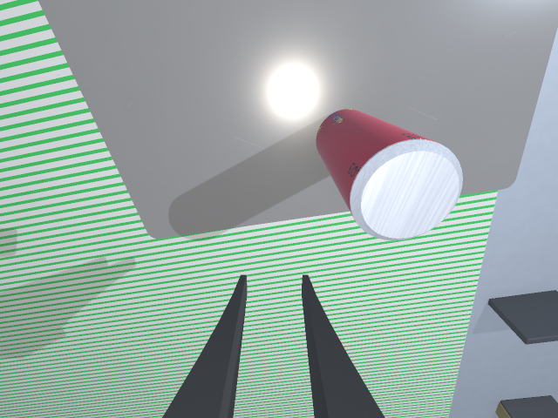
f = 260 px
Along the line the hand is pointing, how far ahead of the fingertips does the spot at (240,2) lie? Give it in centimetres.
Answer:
I'd say 14.6 cm.
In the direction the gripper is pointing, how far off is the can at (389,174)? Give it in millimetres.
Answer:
14 mm ahead.
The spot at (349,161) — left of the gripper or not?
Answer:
no
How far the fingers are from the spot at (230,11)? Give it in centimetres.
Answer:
roughly 20.3 cm
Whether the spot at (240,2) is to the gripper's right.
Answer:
no
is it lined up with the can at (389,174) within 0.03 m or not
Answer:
no
